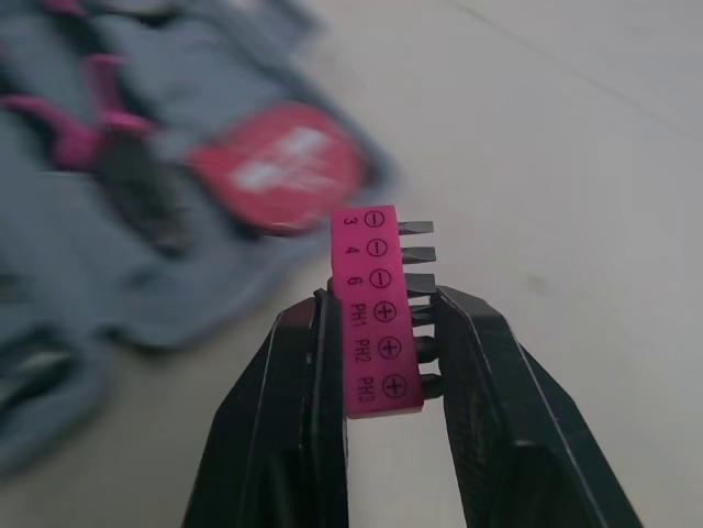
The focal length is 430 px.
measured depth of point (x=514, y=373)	6.3cm.
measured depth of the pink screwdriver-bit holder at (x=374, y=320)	9.1cm.
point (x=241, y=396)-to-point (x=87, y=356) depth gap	7.8cm.
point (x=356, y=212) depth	10.2cm.
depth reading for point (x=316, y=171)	18.2cm.
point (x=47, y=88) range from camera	18.5cm.
